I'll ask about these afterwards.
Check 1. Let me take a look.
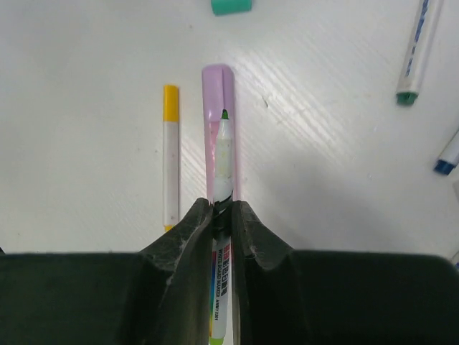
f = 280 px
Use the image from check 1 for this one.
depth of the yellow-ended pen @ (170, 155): 9.4 inches.
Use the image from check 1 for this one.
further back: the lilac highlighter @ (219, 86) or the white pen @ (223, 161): The lilac highlighter.
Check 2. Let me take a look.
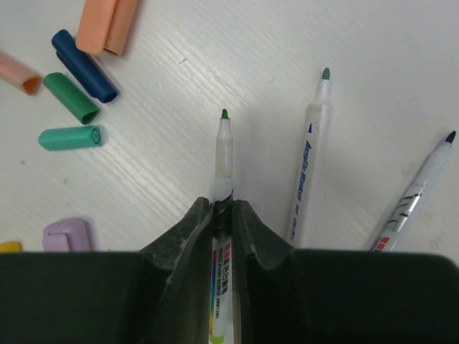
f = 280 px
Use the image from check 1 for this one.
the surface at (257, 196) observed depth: 8.8 inches.
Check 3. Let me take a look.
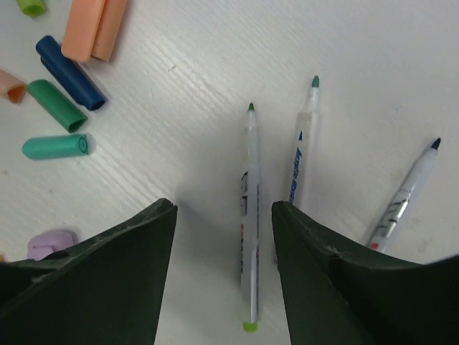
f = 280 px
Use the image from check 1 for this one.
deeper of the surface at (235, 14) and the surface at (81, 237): The surface at (81, 237).
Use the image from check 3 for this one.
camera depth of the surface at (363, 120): 6.2 inches.
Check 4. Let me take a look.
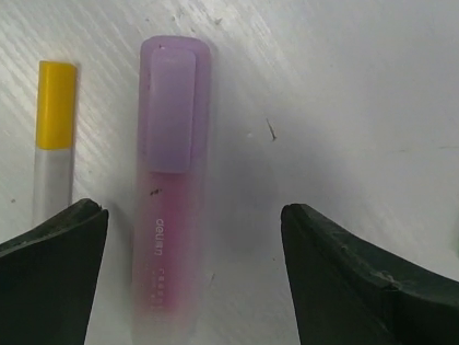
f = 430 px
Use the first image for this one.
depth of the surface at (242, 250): 3.2 inches.
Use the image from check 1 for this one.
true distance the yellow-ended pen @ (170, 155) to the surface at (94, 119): 3.4 inches.
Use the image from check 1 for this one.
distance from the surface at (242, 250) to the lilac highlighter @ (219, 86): 6.2 inches.
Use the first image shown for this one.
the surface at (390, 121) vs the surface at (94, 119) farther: The surface at (94, 119).
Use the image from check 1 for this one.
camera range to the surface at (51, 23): 10.5 inches.
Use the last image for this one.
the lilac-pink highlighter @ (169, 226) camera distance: 6.0 inches.
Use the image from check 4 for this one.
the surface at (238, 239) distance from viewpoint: 6.7 inches.
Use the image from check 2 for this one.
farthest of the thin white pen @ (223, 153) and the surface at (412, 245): The surface at (412, 245).
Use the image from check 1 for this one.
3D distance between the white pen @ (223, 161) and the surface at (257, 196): 4.0 inches.
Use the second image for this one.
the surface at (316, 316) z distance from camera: 1.1 inches.
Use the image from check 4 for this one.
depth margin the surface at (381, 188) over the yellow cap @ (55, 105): 0.9 inches.
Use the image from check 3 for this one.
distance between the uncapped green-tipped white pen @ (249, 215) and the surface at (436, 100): 4.8 inches.
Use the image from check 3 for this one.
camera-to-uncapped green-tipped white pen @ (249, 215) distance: 6.5 inches.
